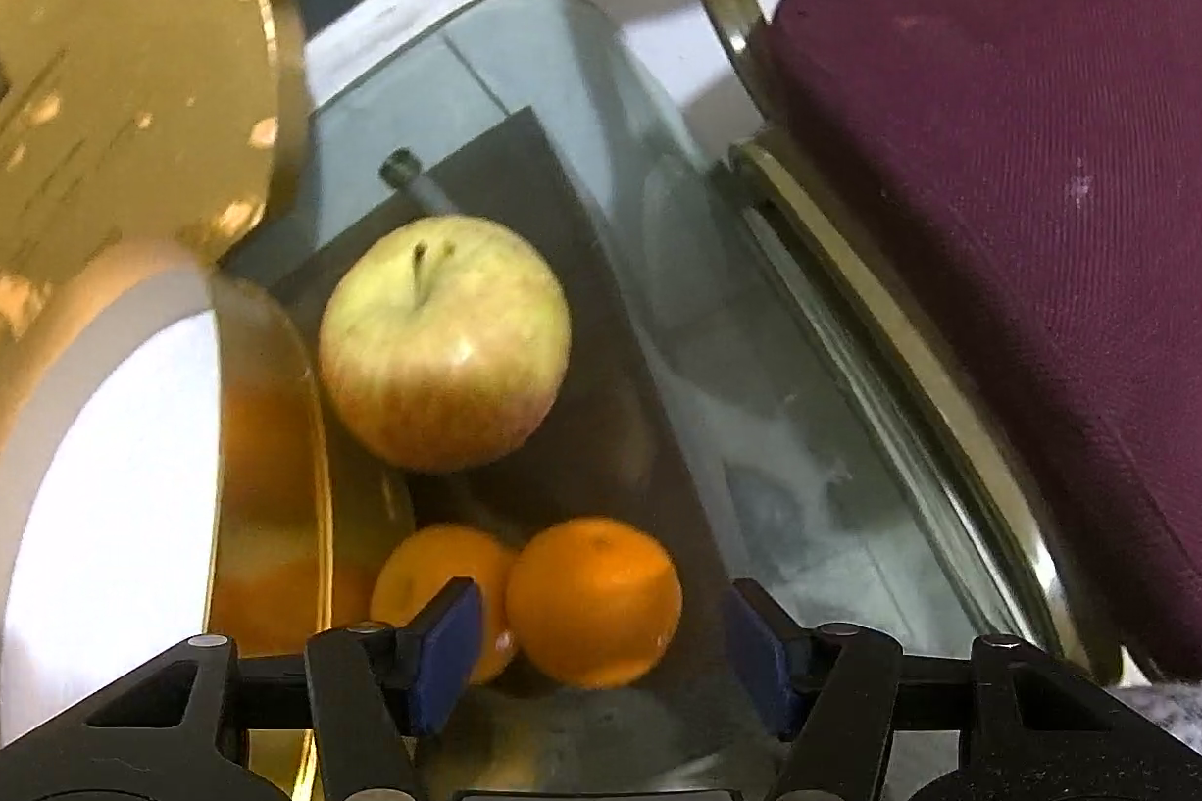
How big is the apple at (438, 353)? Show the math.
Real size ≈ 7.5 cm
Edge pixels: (359, 438), (535, 250)
Size in the image = sqrt((535 - 359)^2 + (438 - 250)^2) = 258 px
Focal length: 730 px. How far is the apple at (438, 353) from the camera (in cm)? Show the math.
Depth = focal length * real size / size in the image = 730 * 7.5 / 258 = 21.2 cm
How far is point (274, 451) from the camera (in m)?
0.199
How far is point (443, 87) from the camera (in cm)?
40.6
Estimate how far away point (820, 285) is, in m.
0.274
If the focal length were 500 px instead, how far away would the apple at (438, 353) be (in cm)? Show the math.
Depth = focal length * real size / size in the image = 500 * 7.5 / 258 = 14.5 cm
